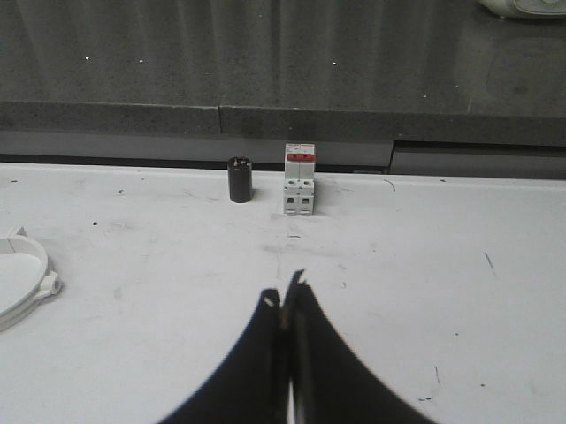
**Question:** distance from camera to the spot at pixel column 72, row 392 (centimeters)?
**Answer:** Its depth is about 34.8 cm.

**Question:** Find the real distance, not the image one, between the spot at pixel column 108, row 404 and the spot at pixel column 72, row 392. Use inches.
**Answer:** That's roughly 1.3 in.

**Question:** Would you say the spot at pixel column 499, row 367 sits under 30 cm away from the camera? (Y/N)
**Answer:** N

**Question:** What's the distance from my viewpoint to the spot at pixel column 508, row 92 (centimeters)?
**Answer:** Roughly 58.1 cm.

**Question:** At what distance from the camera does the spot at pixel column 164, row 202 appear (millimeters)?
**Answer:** Somewhere near 547 mm.

